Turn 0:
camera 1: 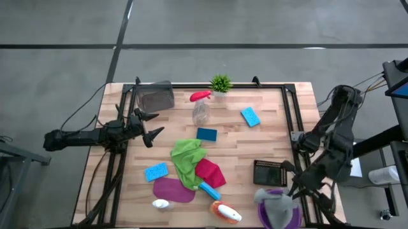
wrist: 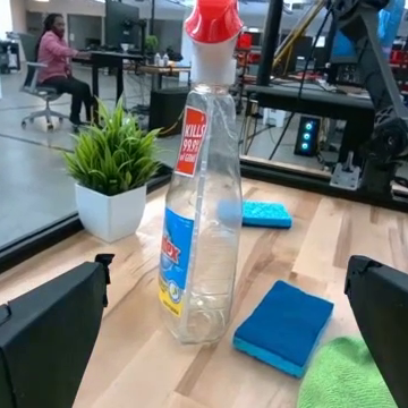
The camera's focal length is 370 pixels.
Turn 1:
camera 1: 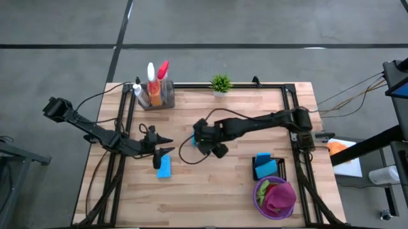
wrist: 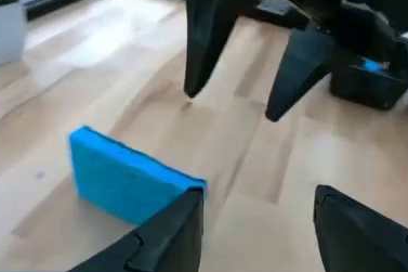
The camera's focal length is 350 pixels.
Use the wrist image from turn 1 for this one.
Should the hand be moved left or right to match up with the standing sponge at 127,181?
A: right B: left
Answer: B
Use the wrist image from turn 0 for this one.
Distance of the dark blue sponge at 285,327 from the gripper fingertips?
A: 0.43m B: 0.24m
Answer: B
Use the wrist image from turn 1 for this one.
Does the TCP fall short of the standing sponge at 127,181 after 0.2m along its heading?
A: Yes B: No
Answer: B
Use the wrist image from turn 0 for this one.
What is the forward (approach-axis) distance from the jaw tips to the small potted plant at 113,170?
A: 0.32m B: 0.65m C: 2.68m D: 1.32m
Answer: A
